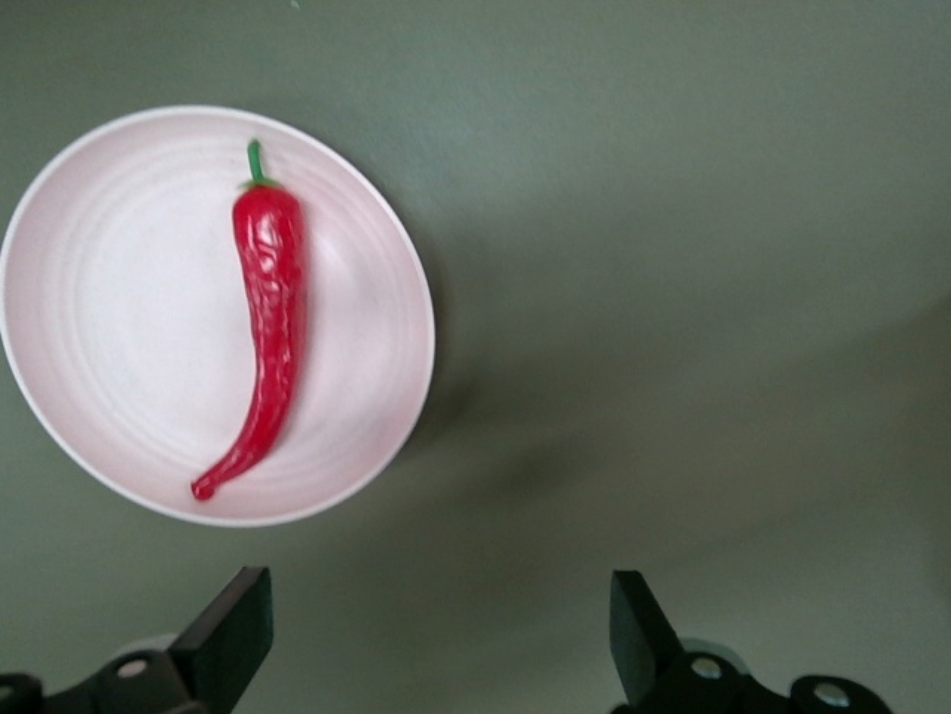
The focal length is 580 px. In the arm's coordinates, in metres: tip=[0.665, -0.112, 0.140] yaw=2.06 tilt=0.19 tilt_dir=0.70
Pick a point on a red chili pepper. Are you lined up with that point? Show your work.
Red chili pepper: pixel (269, 342)
Going straight down, the gripper lands at: (449, 405)
Offset right in the image ≈ -0.082 m
Offset up in the image ≈ 0.044 m
Image right, in the arm's axes = (cos(yaw), sin(yaw)) = (cos(2.06), sin(2.06)) = (-0.470, 0.883)
Image up, in the arm's axes = (-sin(yaw), cos(yaw)) = (-0.883, -0.470)
Move = offset right × image right + offset up × image up = -0.082 × (-0.470, 0.883) + 0.044 × (-0.883, -0.470) = (0.000, -0.093) m
Target = tip + move = (0.665, -0.112) + (0.000, -0.093) = (0.665, -0.205) m
Length of the move = √(0.000² + (-0.093)²) = 0.093 m
Lined up (within 0.02 m)? 0.093 ≥ 0.02, so no
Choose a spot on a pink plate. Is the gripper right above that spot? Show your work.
Pink plate: pixel (104, 374)
Going straight down, the gripper lands at: (449, 405)
Offset right in the image ≈ -0.172 m
Offset up in the image ≈ 0.025 m
Image right, in the arm's axes = (cos(yaw), sin(yaw)) = (cos(2.06), sin(2.06)) = (-0.470, 0.883)
Image up, in the arm's axes = (-sin(yaw), cos(yaw)) = (-0.883, -0.470)
Move = offset right × image right + offset up × image up = -0.172 × (-0.470, 0.883) + 0.025 × (-0.883, -0.470) = (0.059, -0.164) m
Target = tip + move = (0.665, -0.112) + (0.059, -0.164) = (0.724, -0.276) m
Length of the move = √(0.059² + (-0.164)²) = 0.174 m
Lined up (within 0.02 m)? 0.174 ≥ 0.02, so no
